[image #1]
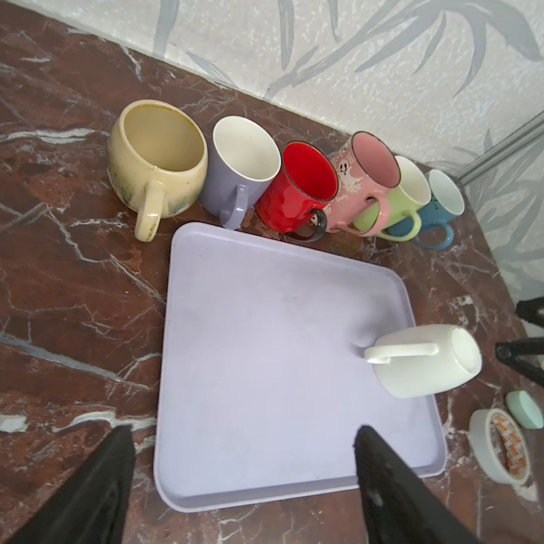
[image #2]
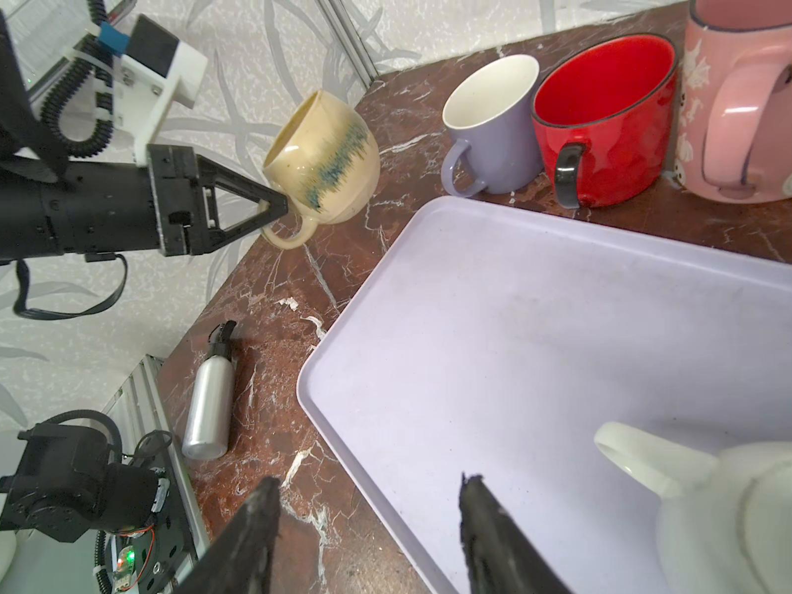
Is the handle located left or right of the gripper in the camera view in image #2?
right
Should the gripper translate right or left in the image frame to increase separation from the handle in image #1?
right
